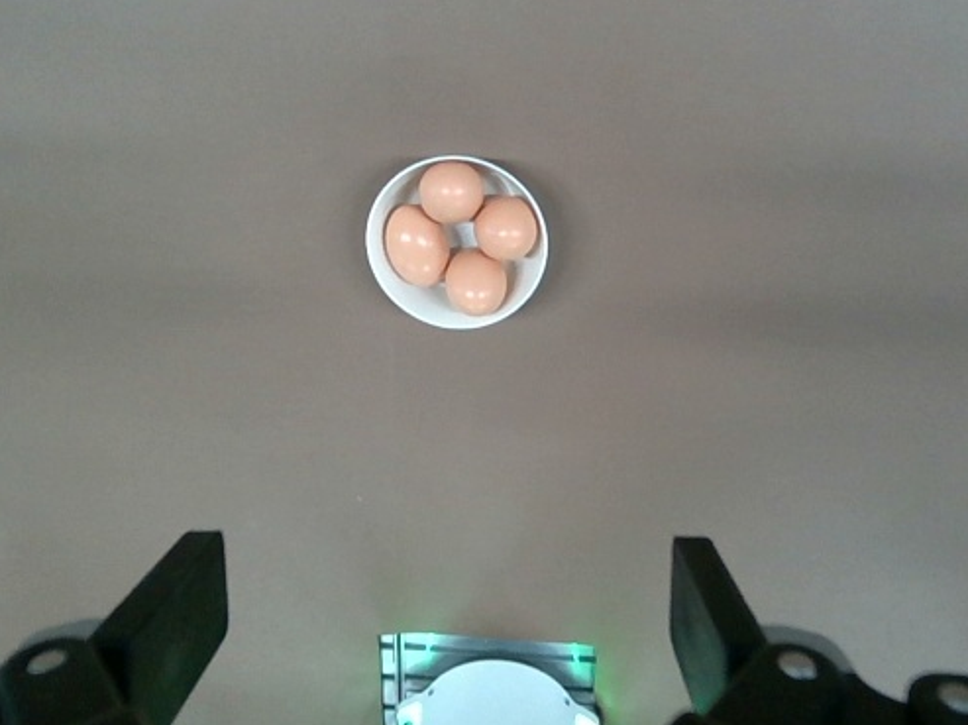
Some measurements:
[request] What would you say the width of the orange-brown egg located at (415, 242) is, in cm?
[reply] approx. 4.2cm
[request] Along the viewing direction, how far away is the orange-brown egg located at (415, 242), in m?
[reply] approx. 0.505m
